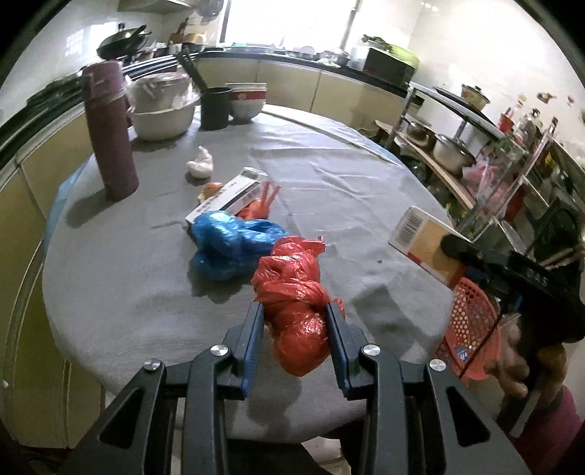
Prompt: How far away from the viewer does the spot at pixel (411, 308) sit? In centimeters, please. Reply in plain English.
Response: Looking through the camera, the spot at pixel (411, 308) is about 26.7 cm away.

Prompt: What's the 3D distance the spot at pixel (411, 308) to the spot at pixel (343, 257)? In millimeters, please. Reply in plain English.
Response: From the spot at pixel (411, 308) to the spot at pixel (343, 257) it is 120 mm.

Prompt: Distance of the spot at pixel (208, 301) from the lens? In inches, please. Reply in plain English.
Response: From the viewpoint of this photo, the spot at pixel (208, 301) is 8.7 in away.

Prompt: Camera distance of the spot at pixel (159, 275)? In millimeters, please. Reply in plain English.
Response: In this image, the depth of the spot at pixel (159, 275) is roughly 224 mm.

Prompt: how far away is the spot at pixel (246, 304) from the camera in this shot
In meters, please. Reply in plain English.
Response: The distance between the lens and the spot at pixel (246, 304) is 0.229 m.

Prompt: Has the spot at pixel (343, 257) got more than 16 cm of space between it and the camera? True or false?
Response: true

